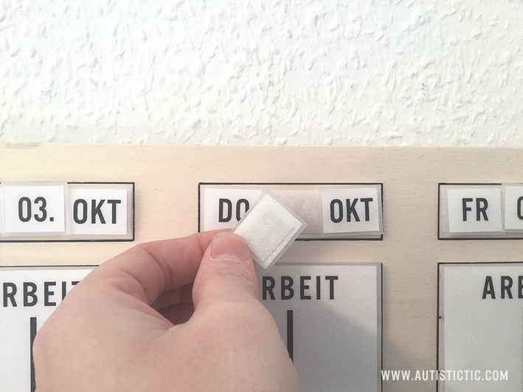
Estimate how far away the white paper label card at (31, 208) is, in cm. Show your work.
Endpoints: (4, 208), (65, 208)
Physical size ≈ 2.3 cm
Size in pixels = 65 - 4 = 61 px
Focal length ≈ 390 px
Distance = focal length · physical size / size in pixels = 390 · 2.3 / 61 = 14.7 cm
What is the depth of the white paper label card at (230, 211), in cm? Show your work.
Endpoints: (200, 197), (259, 197)
Physical size ≈ 2.3 cm
Size in pixels = 259 - 200 = 59 px
Distance = focal length · physical size / size in pixels = 390 · 2.3 / 59 = 15.2 cm
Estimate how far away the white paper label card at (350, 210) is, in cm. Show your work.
Endpoints: (322, 209), (379, 209)
Physical size ≈ 2.3 cm
Size in pixels = 379 - 322 = 57 px
Distance = focal length · physical size / size in pixels = 390 · 2.3 / 57 = 15.7 cm
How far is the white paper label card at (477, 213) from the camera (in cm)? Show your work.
Endpoints: (447, 210), (501, 210)
Physical size ≈ 2.2 cm
Size in pixels = 501 - 447 = 54 px
Distance = focal length · physical size / size in pixels = 390 · 2.2 / 54 = 15.9 cm
